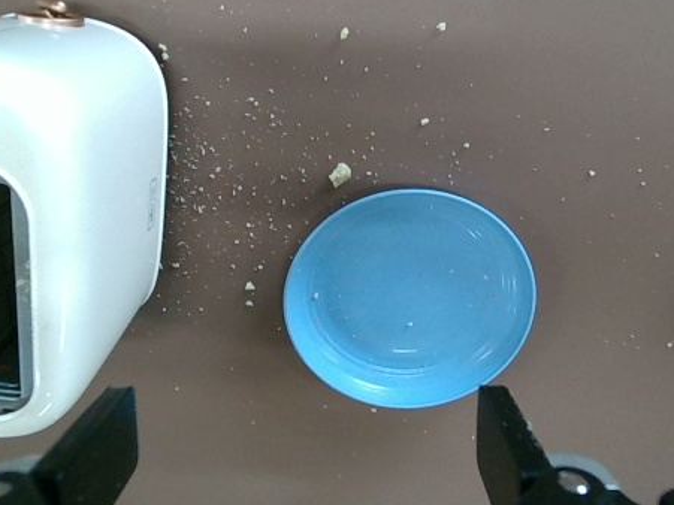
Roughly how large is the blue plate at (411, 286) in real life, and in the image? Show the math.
True size ≈ 19.9 cm
Edge pixels: (284, 298), (535, 298)
Apparent size = 535 - 284 = 251 px
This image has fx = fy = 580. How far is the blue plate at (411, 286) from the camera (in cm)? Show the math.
Distance = focal length · true size / apparent size = 580 · 19.9 / 251 = 46.0 cm
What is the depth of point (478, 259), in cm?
46.0
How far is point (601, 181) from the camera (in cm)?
44.6
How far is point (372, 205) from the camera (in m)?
0.437
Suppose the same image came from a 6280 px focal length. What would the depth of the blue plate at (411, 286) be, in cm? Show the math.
Distance = focal length · true size / apparent size = 6280 · 19.9 / 251 = 497.9 cm
